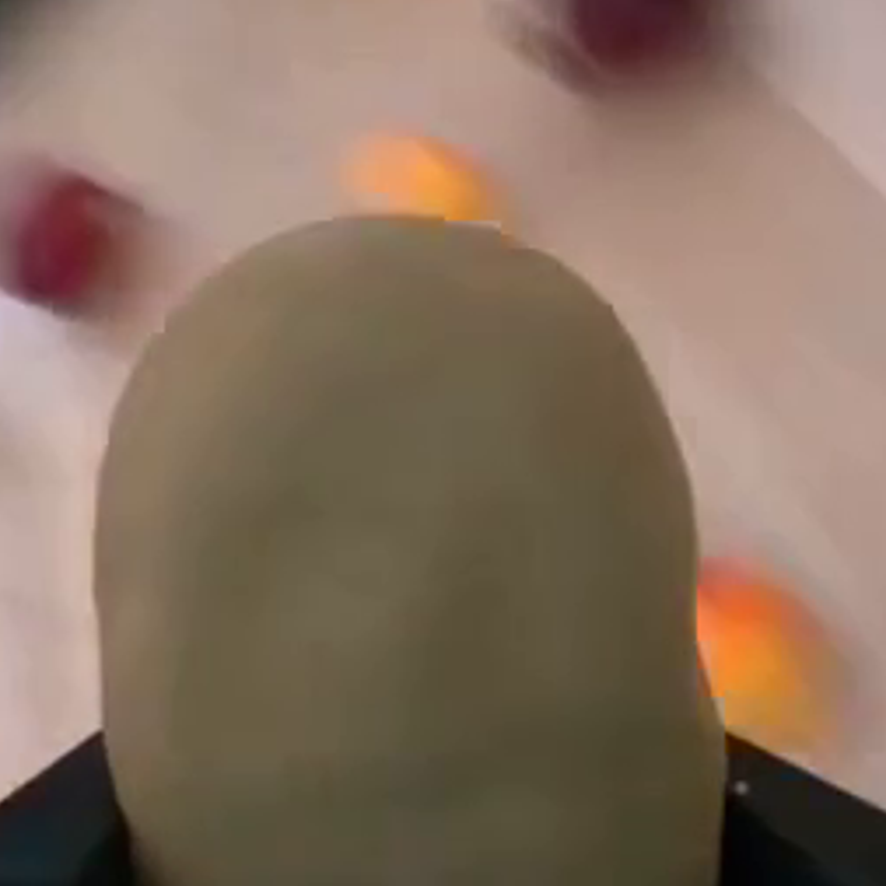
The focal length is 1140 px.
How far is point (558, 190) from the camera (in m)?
0.285
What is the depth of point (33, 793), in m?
0.082
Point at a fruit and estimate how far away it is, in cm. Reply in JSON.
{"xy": [411, 733], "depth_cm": 7.5}
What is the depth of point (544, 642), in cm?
7.4
